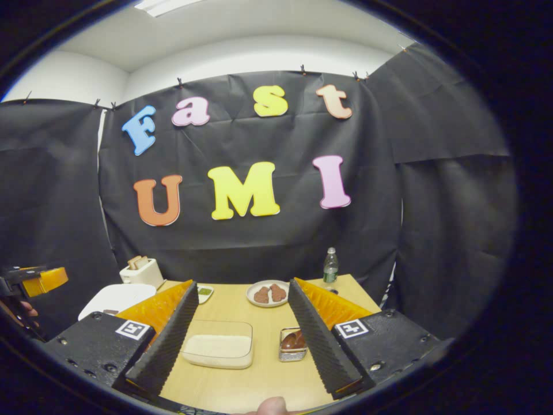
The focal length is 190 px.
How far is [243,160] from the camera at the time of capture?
3.167 feet

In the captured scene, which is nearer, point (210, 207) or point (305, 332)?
point (305, 332)

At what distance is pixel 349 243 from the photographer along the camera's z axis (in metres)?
0.986

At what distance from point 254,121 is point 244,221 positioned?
642 millimetres

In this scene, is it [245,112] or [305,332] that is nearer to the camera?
[305,332]

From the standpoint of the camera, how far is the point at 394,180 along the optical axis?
972 millimetres

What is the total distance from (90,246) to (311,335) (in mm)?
1162

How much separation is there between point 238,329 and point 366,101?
1565 mm

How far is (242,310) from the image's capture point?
0.617 m

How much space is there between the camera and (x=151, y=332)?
53mm

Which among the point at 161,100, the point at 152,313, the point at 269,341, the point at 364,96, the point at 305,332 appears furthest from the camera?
the point at 364,96

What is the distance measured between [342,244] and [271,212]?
449mm

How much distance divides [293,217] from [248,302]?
0.521 meters

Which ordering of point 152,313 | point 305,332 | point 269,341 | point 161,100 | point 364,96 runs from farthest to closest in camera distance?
point 364,96
point 161,100
point 269,341
point 305,332
point 152,313

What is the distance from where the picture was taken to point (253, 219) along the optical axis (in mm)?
950

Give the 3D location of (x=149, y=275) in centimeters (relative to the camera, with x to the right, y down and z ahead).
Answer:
(-58.9, 37.6, 67.5)

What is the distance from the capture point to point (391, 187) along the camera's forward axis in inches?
38.36

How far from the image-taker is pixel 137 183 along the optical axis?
84.3 centimetres

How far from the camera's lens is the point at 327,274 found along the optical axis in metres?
0.701

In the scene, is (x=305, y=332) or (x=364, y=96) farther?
(x=364, y=96)

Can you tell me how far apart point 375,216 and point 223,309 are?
959mm

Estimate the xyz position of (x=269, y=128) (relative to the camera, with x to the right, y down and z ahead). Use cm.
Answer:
(-2.3, -51.1, 97.4)

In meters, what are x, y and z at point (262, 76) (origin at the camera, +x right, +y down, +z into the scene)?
(-0.032, -1.003, 0.956)
